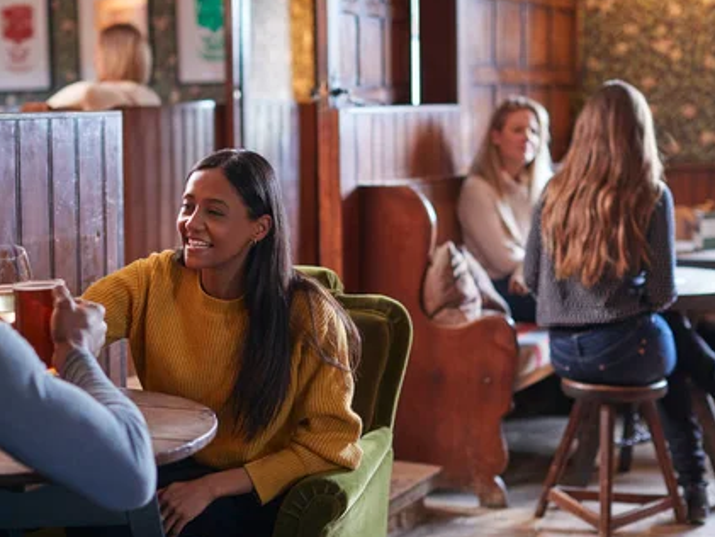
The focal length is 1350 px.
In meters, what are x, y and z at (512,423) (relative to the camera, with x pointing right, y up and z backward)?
(0.68, -0.68, -5.96)

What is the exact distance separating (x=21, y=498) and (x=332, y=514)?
0.58m

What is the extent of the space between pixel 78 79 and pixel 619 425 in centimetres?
445

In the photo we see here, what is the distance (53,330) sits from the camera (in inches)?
77.3

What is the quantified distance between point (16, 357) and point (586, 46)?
246 inches

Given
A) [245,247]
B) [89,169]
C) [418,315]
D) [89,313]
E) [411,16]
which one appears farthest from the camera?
[411,16]

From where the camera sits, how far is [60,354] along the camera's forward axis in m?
1.95

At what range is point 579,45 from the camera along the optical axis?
7479 mm

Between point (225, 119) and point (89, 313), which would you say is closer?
point (89, 313)

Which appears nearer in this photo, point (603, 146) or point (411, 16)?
point (603, 146)

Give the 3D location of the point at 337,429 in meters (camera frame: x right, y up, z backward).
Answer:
(-0.04, -0.31, -2.60)

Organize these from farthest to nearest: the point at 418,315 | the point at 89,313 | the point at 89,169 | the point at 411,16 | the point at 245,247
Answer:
1. the point at 411,16
2. the point at 418,315
3. the point at 89,169
4. the point at 245,247
5. the point at 89,313

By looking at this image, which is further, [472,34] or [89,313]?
[472,34]

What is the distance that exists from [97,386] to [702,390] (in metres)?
3.17

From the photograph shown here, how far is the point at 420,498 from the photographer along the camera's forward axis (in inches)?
178

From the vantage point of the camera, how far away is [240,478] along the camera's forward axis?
254 centimetres

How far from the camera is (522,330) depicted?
5229 mm

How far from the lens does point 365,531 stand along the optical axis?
2729 mm

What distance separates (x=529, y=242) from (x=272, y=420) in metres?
2.02

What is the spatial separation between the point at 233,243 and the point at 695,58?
16.8ft

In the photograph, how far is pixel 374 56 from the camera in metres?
5.68

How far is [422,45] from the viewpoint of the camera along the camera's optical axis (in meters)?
6.08

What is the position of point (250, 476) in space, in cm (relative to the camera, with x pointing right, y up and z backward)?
(-20, -39, -254)
